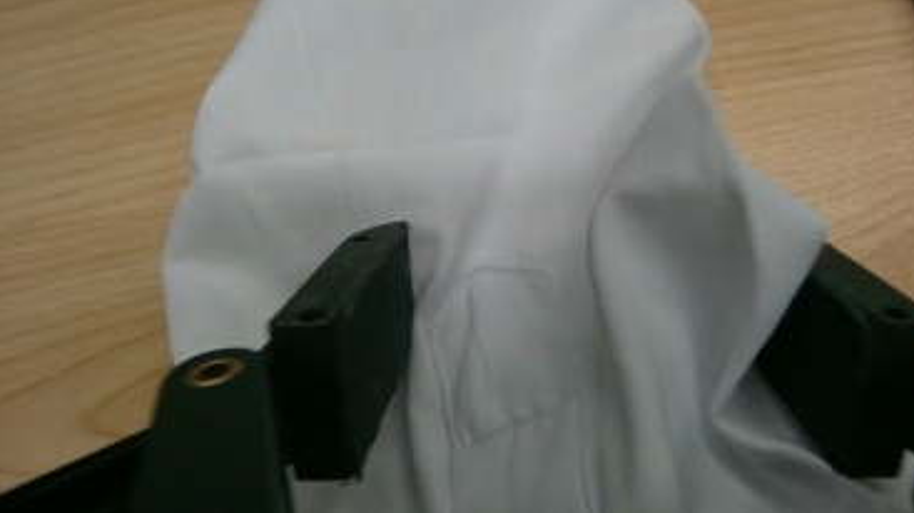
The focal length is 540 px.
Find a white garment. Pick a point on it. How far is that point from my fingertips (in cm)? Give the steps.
Where the fingertips would meet: pixel (569, 265), depth: about 11.4 cm
White garment: pixel (459, 90), depth: about 12.1 cm
Ahead = object depth - fingertip depth = 12.1 - 11.4 = 0.7 cm
Right of the fingertips: about -2.4 cm
Down from the fingertips: about -3.8 cm
Total distance = sqrt(ahead^2 + right^2 + down^2) = sqrt(0.7^2 + (-2.4)^2 + (-3.8)^2) = 4.5 cm
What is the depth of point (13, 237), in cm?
11.9
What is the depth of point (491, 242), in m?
0.100
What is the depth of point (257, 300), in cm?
9.5
